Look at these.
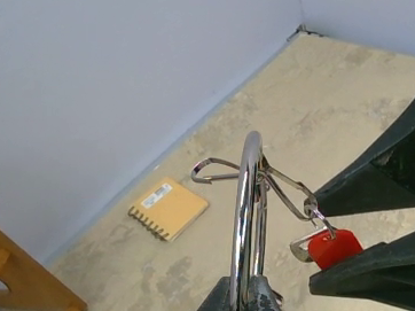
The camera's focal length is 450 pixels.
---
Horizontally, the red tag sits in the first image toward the right.
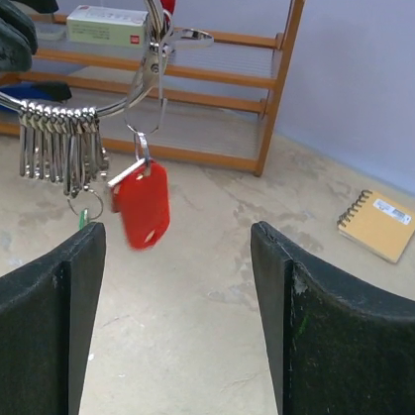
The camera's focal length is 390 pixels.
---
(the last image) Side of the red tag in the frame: left.
